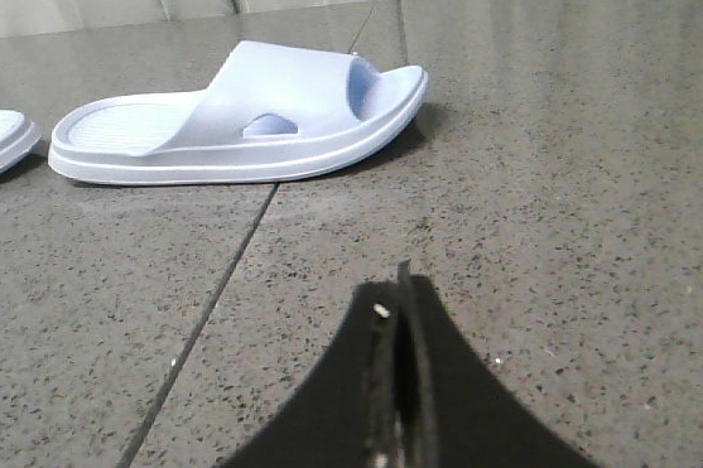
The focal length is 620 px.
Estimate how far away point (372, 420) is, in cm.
7.1
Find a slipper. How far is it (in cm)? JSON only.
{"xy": [284, 112], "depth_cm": 34.7}
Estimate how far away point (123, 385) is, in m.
0.227
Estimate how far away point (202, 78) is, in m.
0.544
